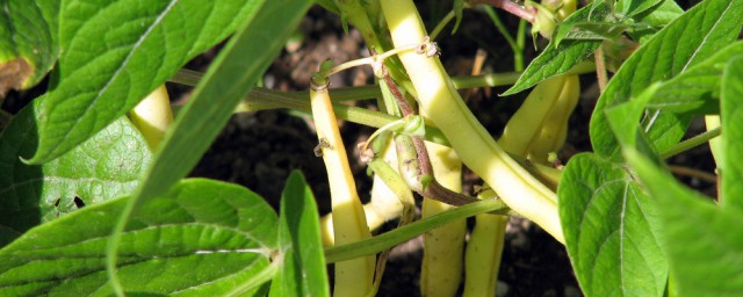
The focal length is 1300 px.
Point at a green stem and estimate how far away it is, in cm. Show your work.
Pixel: (411, 230)
Edge pixels: (325, 260), (502, 202)
Apparent size = √((502 − 325)² + (260 − 202)²) = 186 px
Physical size ≈ 4.7 cm
Depth = focal length × physical size ÷ apparent size = 1300 × 4.7 ÷ 186 = 32.8 cm
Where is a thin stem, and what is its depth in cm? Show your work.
Pixel: (374, 91)
Edge pixels: (168, 80), (593, 70)
Apparent size = √((593 − 168)² + (80 − 70)²) = 425 px
Physical size ≈ 13.0 cm
Depth = focal length × physical size ÷ apparent size = 1300 × 13.0 ÷ 425 = 39.8 cm
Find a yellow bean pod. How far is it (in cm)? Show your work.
Pixel: (153, 116)
Edge pixels: (150, 147), (159, 86)
Apparent size = √((159 − 150)² + (147 − 86)²) = 62 px
Physical size ≈ 1.8 cm
Depth = focal length × physical size ÷ apparent size = 1300 × 1.8 ÷ 62 = 37.7 cm
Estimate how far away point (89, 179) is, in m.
0.356
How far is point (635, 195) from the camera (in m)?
0.313
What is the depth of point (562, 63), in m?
0.345
